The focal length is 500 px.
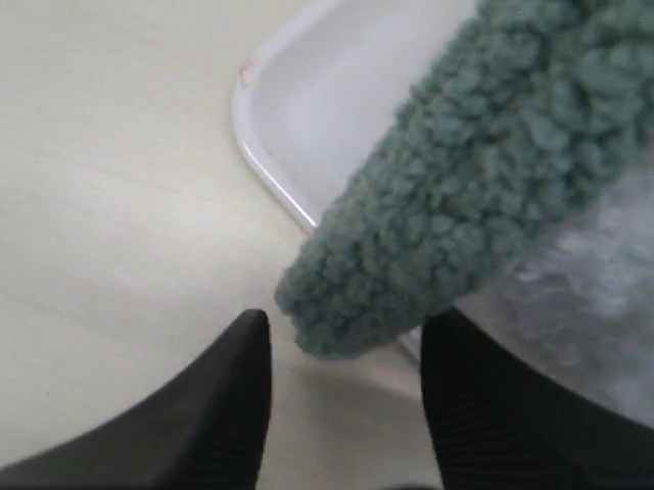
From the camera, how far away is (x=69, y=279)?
159mm

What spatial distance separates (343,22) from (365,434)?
0.445 feet

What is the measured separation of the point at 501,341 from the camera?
0.158 meters

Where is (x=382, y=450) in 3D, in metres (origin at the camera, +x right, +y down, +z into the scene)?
(0.017, 0.069, 0.156)

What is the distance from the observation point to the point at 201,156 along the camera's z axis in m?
0.167

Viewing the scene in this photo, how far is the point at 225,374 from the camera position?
8.4 centimetres

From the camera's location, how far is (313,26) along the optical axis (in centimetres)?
17.4

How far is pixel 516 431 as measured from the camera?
0.210 feet

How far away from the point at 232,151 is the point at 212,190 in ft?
0.048

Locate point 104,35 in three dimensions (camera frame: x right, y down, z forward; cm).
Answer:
(-7.4, -6.4, 17.1)

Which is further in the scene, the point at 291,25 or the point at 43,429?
the point at 291,25

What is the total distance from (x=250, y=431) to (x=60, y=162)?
0.116 meters

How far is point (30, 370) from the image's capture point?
0.508 ft

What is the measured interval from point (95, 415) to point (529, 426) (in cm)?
13.4

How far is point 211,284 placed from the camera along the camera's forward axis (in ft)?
0.528
